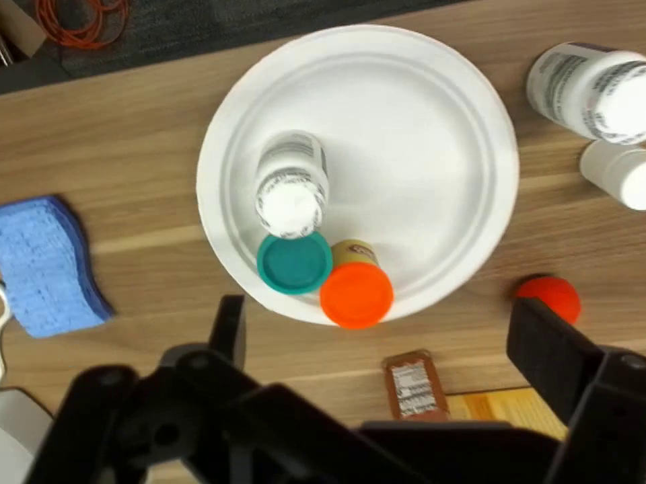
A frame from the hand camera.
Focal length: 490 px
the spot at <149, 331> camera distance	42 cm
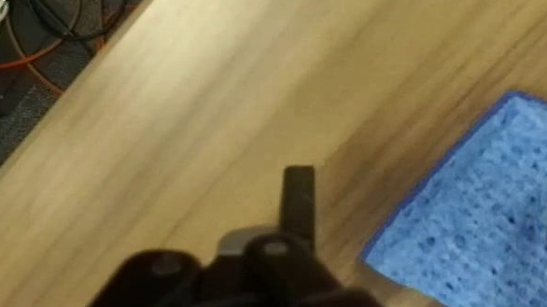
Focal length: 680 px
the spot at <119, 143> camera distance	22 cm
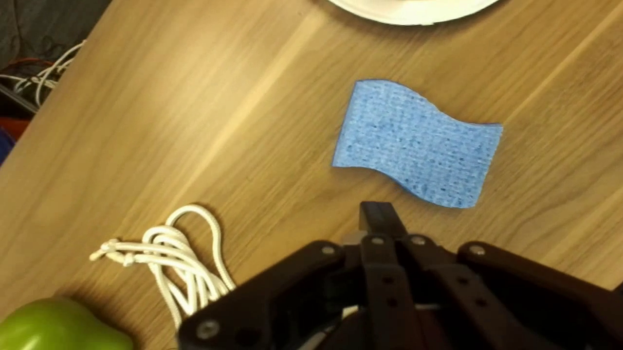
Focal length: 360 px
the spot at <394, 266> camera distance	11 cm
